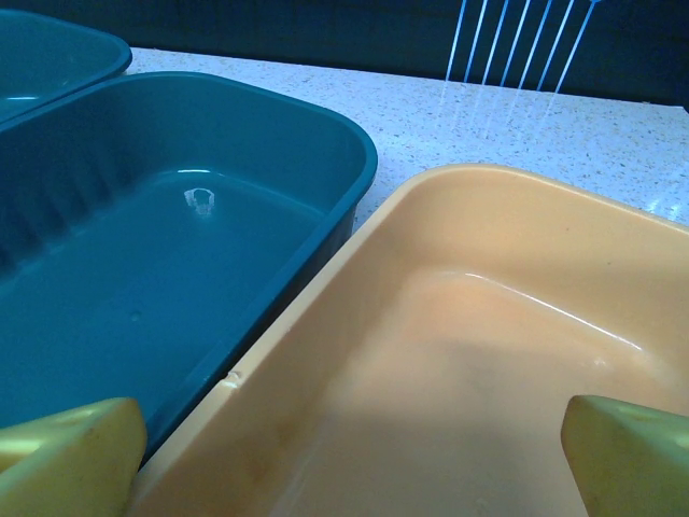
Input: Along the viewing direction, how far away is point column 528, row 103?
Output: From the viewpoint of this photo, point column 528, row 103 is 15.4 in away.
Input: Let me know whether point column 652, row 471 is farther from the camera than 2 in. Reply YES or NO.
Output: YES.
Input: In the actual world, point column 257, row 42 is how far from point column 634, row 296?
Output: The Euclidean distance from point column 257, row 42 to point column 634, row 296 measures 15.6 in.
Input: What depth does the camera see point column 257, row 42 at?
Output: From where the picture was taken, point column 257, row 42 is about 16.5 in away.
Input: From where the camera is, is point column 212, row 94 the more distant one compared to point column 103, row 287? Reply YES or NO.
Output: YES.
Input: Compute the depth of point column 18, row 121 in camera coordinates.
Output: The range from the camera to point column 18, row 121 is 7.7 in.
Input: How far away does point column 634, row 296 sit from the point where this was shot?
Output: Seen from the camera, point column 634, row 296 lies at a depth of 7.4 in.
